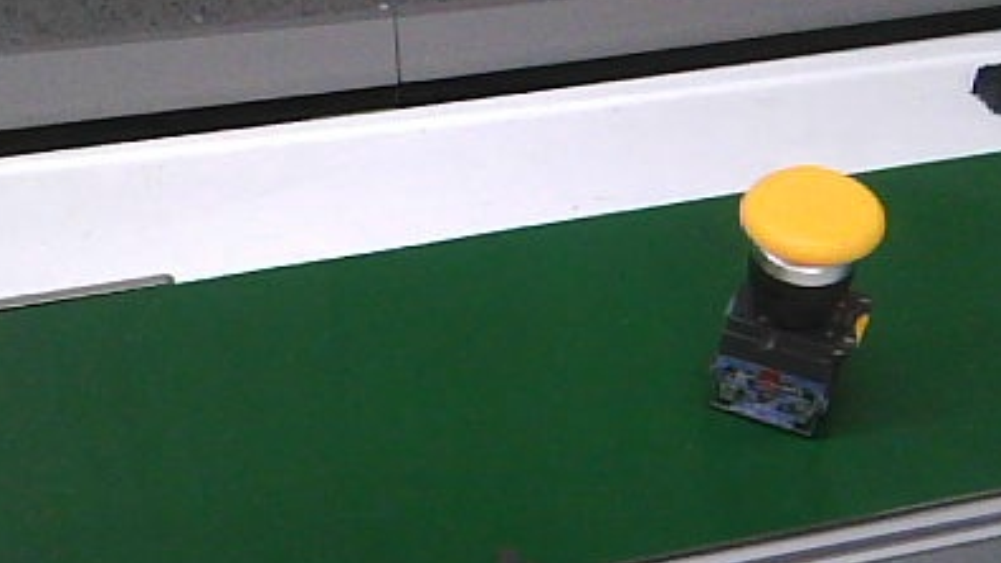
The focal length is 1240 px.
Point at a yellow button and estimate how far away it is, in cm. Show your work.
Pixel: (809, 214)
Edge pixels: (741, 215), (883, 215)
Size in pixels = 883 - 741 = 142 px
Actual size ≈ 3.6 cm
Distance = focal length * actual size / size in pixels = 1240 * 3.6 / 142 = 31.4 cm
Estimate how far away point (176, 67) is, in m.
0.585
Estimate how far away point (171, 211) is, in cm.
56.5
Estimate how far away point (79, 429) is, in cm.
38.7
